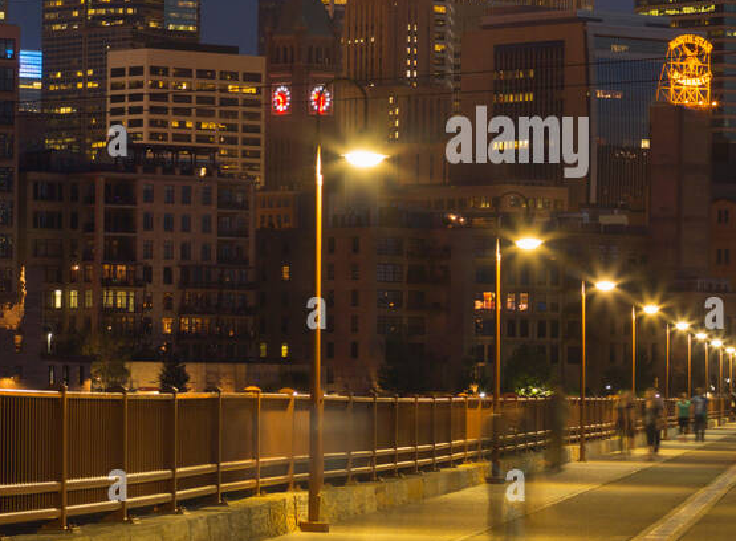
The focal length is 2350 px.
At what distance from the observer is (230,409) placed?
2993 cm

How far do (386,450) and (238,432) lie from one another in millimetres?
10758

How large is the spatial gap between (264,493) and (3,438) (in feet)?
36.4

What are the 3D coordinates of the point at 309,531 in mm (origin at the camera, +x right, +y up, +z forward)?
(-747, -3362, 30559)

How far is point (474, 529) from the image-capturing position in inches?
1236

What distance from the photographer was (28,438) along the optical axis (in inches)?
862

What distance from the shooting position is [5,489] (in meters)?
21.0

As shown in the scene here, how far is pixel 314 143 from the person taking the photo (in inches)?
1319

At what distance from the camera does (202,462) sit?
2882 cm

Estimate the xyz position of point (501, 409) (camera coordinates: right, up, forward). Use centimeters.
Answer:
(296, -306, 5193)

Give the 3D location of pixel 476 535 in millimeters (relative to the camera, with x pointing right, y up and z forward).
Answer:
(1397, -3393, 30220)

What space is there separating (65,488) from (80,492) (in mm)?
714

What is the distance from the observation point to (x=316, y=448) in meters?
30.5

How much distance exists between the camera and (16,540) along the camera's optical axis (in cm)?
2091

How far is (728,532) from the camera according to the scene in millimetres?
31244

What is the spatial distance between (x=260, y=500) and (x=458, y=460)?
19.0 m
